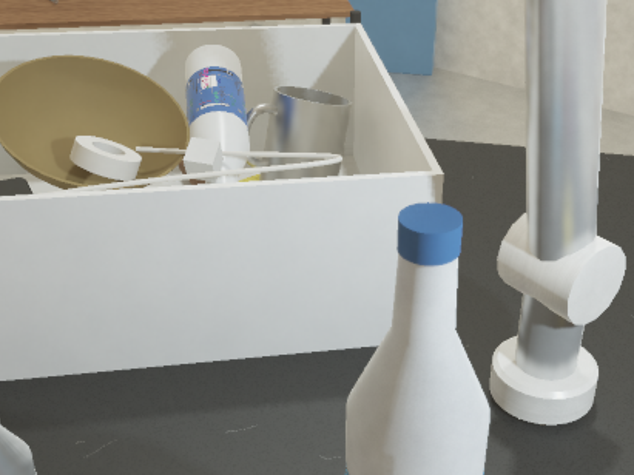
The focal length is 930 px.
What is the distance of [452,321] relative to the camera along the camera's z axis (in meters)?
0.447

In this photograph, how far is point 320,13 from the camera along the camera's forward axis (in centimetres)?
164.6

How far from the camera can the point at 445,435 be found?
0.453m

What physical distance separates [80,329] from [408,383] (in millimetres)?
416

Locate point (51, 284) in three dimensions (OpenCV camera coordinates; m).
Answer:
(-0.212, 0.038, 0.764)

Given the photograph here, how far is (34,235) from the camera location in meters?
0.740

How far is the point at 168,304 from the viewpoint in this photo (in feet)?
2.586

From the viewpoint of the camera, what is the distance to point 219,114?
0.925 meters

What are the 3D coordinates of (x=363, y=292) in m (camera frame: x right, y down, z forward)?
(0.040, 0.048, 0.808)

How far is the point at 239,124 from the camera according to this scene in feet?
3.052

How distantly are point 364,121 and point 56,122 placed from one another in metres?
0.339

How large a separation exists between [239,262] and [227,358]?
9.9 centimetres

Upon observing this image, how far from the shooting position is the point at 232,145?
2.980 feet

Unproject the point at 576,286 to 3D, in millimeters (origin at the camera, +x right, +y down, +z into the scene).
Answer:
(190, 35, 670)

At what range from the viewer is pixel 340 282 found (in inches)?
31.50
